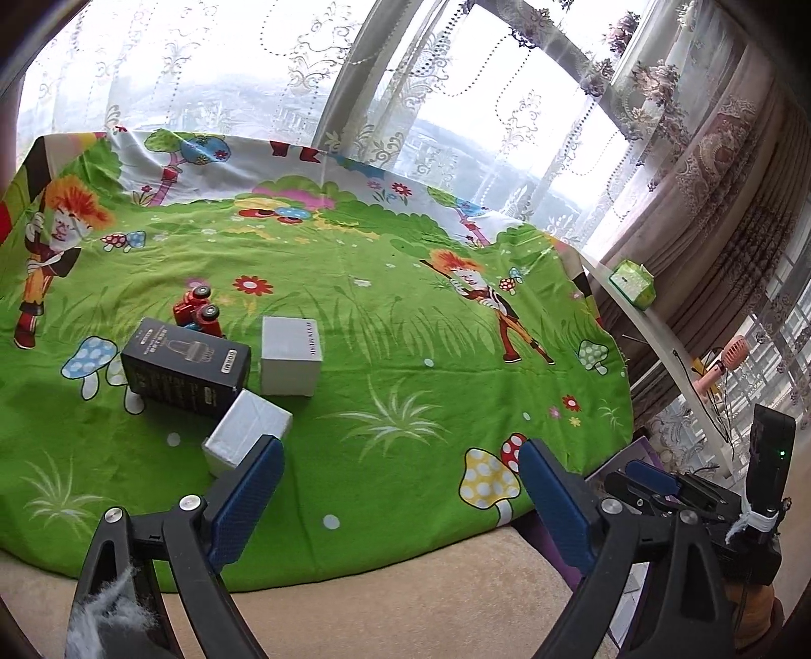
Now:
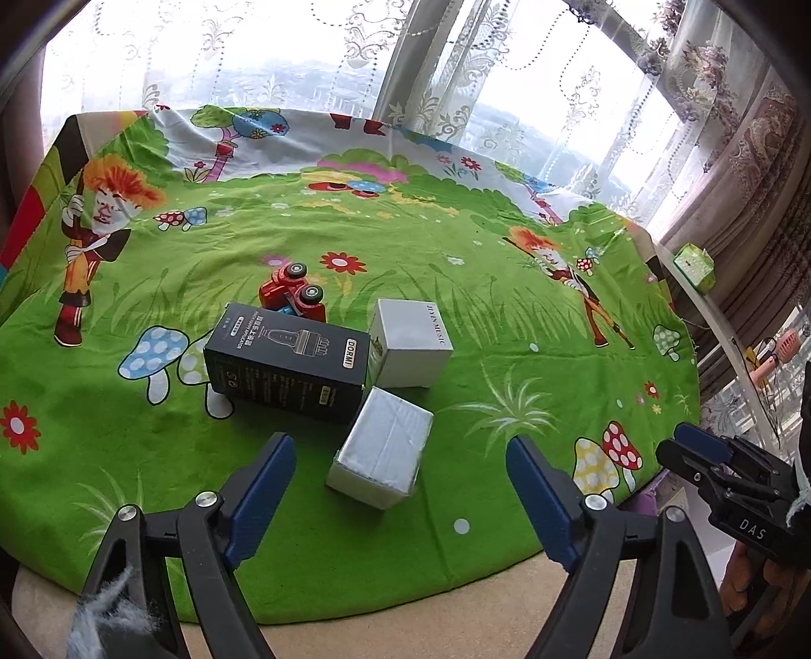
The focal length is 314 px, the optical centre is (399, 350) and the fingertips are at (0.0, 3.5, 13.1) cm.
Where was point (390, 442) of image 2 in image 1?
[249, 434]
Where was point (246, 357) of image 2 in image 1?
[149, 361]
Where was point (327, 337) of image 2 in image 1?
[214, 348]
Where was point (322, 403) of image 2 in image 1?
[208, 402]
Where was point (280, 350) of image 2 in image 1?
[175, 356]
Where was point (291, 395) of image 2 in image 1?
[185, 395]
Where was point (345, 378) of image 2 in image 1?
[221, 381]
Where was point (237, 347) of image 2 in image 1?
[144, 353]
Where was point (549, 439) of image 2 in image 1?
[434, 449]
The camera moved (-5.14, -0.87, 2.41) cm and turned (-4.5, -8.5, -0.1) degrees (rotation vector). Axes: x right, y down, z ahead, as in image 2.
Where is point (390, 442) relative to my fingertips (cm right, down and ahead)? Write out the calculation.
Match in image 1: (249, 434)
Lens distortion: too large to triangulate
Estimated depth: about 13.5 cm
Right of the camera = (x - centre x) * depth / focal length = (390 - 399) * 13.5 / 314 = -0.4 cm
Down from the camera = (y - centre y) * depth / focal length = (442 - 350) * 13.5 / 314 = 4.0 cm
From the fingertips = (right, down, depth) - fingertips = (-0.4, 4.0, 13.5) - (0.0, 3.5, 13.1) = (-0.4, 0.5, 0.4) cm
Is that point where the fingertips would close? yes
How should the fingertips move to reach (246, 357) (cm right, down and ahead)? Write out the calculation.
Match in image 1: (149, 361)
Lens distortion: too large to triangulate
Estimated depth: about 13.6 cm
Right of the camera: about -7.3 cm
Down from the camera: about 0.3 cm
From the fingertips = (right, down, depth) - fingertips = (-7.3, 0.3, 13.6) - (0.0, 3.5, 13.1) = (-7.3, -3.2, 0.5) cm
Is that point where the fingertips would close? no
